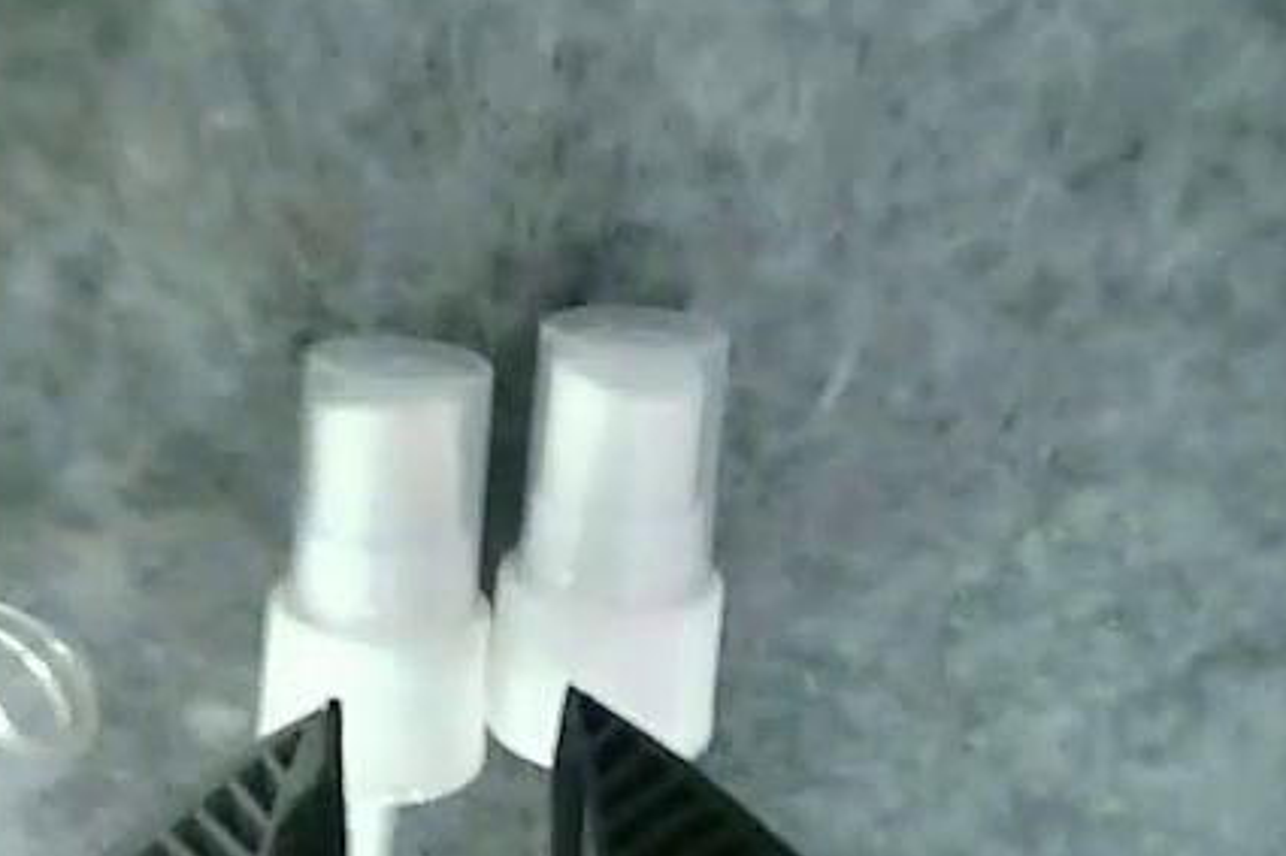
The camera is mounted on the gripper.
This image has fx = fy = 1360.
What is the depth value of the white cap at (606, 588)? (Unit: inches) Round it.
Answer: I'd say 5 in.
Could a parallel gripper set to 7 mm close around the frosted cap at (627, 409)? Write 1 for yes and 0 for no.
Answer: 0
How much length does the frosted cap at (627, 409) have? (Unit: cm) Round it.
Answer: Probably 3 cm.
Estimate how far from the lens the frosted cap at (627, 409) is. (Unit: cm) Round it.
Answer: 12 cm from the camera.
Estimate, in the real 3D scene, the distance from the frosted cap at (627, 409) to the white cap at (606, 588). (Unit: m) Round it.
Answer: That's roughly 0.02 m.
